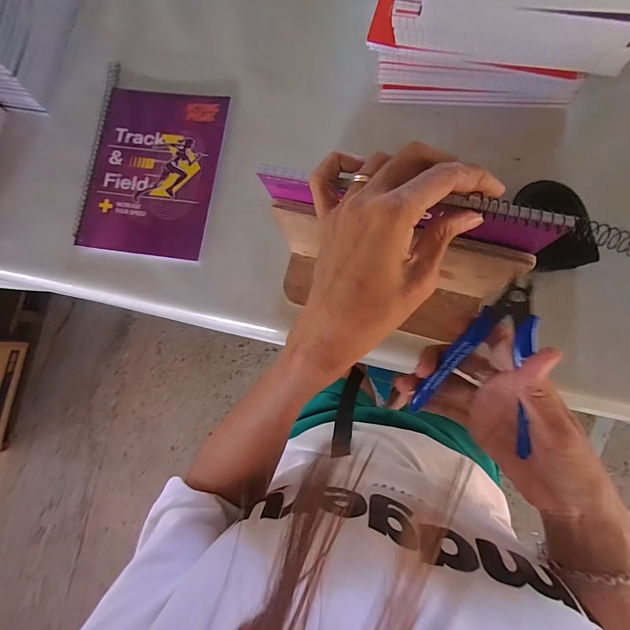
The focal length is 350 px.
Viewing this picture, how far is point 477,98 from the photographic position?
37.0 centimetres

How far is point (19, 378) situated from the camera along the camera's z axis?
3.497 ft

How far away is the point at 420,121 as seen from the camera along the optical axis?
385 millimetres

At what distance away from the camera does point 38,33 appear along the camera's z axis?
0.38 metres

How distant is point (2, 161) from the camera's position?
414 mm

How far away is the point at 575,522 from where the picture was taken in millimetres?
234

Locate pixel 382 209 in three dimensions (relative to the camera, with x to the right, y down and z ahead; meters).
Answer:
(0.035, -0.055, 0.182)

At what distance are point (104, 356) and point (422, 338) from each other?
1.13m

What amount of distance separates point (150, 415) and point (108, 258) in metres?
0.90

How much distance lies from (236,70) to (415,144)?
12.29 inches

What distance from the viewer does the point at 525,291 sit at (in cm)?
22.4

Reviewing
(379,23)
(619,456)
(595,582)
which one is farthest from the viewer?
(619,456)

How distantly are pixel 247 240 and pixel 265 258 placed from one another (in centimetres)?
2.8

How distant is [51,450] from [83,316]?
0.44 metres

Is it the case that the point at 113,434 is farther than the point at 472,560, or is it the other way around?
the point at 113,434

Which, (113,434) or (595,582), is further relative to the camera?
(113,434)

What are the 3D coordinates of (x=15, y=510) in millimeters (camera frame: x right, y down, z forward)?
(-933, 611, 1096)

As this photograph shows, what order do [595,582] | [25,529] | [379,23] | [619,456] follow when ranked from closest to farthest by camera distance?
[595,582] < [379,23] < [619,456] < [25,529]

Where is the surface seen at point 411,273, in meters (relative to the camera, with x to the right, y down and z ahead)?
(0.055, -0.024, 0.200)

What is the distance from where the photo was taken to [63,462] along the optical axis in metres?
1.09

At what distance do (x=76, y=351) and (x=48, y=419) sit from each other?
0.23 metres

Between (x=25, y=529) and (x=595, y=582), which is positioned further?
(x=25, y=529)

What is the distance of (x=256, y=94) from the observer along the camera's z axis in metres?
0.40
